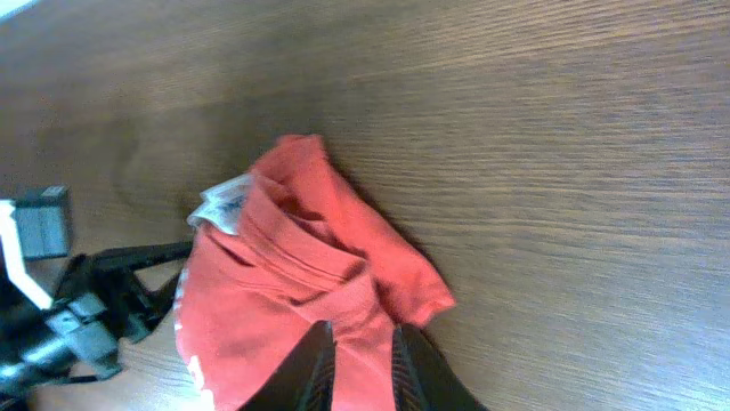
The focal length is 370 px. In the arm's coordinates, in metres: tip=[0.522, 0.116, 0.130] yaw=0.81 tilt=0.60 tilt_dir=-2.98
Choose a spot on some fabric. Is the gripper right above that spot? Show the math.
Fabric: at (317, 263)
Spot straight below the gripper: (474, 249)
Error right in the picture ≈ -0.082 m
Error up in the picture ≈ -0.010 m
Picture right, in the arm's axes = (cos(yaw), sin(yaw)) = (cos(0.81), sin(0.81)) = (0.689, 0.724)
Picture up, in the arm's axes = (-sin(yaw), cos(yaw)) = (-0.724, 0.689)
Move = error right × picture right + error up × picture up = -0.082 × (0.689, 0.724) + (-0.010) × (-0.724, 0.689) = (-0.049, -0.066) m
Goal = tip + move = (0.522, 0.116) + (-0.049, -0.066) = (0.473, 0.050) m
Distance to move = √((-0.049)² + (-0.066)²) = 0.082 m
Lined up (within 0.02 m)? 0.082 ≥ 0.02, so no
